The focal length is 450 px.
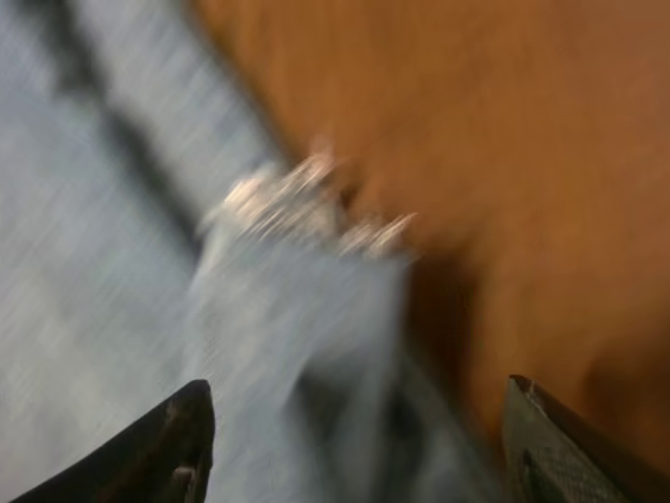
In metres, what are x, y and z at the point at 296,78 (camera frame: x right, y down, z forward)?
(-0.015, -0.069, 0.181)

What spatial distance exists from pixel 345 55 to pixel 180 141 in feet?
0.244

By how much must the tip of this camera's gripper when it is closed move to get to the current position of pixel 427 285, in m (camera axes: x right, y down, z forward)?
(0.030, -0.022, 0.067)

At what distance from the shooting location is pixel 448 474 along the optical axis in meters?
0.152

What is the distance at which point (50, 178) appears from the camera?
0.618 ft

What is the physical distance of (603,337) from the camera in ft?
0.498

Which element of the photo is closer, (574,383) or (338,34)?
(574,383)

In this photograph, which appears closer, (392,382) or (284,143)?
(392,382)

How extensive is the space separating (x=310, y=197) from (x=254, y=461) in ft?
0.311

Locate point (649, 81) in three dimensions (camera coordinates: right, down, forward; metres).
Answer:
(0.117, -0.063, 0.162)

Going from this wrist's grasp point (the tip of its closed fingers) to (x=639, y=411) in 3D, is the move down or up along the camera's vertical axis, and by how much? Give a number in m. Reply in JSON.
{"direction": "down", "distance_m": 0.019}

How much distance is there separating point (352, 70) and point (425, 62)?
2.9 centimetres

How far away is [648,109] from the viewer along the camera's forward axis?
161 mm

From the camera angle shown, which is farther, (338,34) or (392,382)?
(338,34)

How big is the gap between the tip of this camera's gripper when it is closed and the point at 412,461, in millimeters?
73

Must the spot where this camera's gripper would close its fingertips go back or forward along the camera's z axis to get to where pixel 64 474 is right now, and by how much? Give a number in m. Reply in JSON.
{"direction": "back", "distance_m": 0.034}

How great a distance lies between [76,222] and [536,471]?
181 mm

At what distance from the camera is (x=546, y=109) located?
0.166m

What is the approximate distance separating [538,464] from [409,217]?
103mm

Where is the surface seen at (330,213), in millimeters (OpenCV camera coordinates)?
(-2, -14, 171)

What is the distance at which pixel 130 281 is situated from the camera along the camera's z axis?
6.98 inches

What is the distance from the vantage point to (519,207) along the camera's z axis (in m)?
0.162

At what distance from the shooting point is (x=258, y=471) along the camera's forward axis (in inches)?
6.04

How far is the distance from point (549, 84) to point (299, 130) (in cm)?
9.7

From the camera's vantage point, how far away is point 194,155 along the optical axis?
7.14 inches
